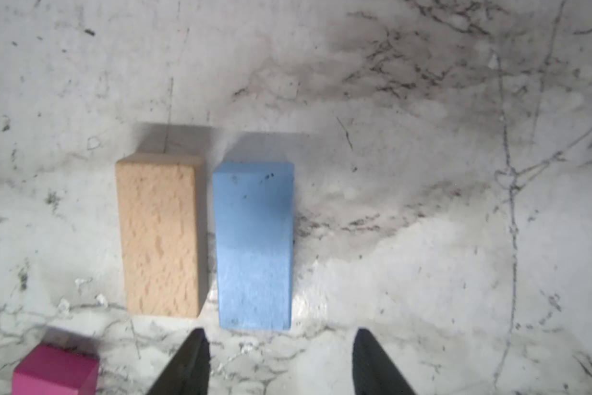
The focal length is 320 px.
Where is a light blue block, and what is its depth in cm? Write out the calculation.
Pixel: (252, 189)
Edge pixels: (216, 245), (292, 246)
Size in pixels = √((292 − 216)² + (246 − 245)²) = 76 px
Actual size ≈ 2.8 cm
Distance = focal length × actual size ÷ size in pixels = 320 × 2.8 ÷ 76 = 11.8 cm
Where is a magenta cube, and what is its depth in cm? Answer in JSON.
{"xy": [54, 385], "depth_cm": 13.9}
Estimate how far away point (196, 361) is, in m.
0.080
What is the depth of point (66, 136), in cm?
12.8
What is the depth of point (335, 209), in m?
0.129
